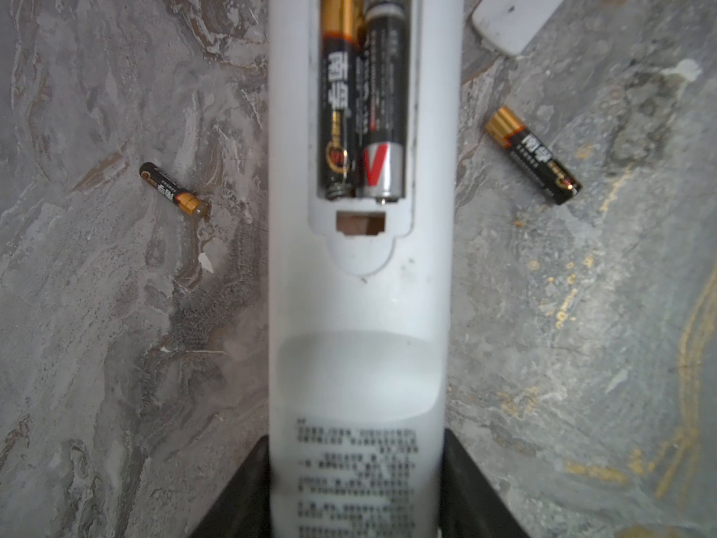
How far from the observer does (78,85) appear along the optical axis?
0.190 meters

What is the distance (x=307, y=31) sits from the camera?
0.073m

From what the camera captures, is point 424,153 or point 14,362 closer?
point 424,153

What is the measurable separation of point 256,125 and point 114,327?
0.513ft

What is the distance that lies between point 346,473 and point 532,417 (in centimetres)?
10.1

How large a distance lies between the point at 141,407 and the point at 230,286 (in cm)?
10.7

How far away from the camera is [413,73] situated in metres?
0.073

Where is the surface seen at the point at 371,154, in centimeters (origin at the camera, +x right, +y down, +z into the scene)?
(0.3, -2.6, 7.3)

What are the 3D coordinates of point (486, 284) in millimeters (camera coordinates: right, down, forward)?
(57, 7, 135)

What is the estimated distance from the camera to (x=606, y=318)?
0.124 metres

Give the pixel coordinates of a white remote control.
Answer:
(360, 302)

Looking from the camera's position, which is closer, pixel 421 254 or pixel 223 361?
pixel 421 254

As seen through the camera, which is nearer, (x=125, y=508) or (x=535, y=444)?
(x=535, y=444)

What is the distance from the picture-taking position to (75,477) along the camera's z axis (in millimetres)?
219

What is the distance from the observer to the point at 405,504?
0.075m

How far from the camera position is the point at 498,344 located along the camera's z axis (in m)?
0.135

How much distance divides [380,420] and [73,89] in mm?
262

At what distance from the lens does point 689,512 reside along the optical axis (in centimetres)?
12.0
